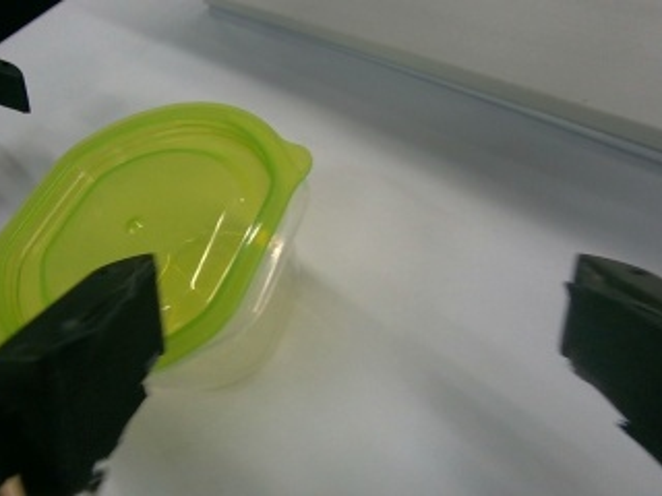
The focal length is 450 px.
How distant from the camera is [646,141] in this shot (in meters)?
0.170

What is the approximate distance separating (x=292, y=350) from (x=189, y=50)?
0.237 meters

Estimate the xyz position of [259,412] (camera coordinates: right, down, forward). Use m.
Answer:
(-0.026, 0.060, 0.163)

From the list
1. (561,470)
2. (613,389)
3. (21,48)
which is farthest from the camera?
(21,48)

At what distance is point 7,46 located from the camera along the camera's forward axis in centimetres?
39.7

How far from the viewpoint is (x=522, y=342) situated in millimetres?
152

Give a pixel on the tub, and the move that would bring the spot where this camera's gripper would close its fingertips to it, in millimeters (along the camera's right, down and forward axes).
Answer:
[141,230], offset (-69, -12, 35)

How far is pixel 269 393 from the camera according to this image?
0.165 metres

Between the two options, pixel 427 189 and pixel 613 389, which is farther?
pixel 427 189

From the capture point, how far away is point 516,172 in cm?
18.8

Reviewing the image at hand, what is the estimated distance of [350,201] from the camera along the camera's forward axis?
0.203 m

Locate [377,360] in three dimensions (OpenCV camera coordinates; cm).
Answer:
(1.7, 4.0, 16.2)

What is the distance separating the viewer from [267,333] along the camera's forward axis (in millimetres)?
179

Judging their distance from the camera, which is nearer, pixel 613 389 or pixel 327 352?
pixel 613 389

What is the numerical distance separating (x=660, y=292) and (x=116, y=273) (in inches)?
3.64

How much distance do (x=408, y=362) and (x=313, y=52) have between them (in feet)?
0.644

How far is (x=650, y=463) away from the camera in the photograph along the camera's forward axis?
0.127 m

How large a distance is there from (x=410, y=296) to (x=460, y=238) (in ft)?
0.103
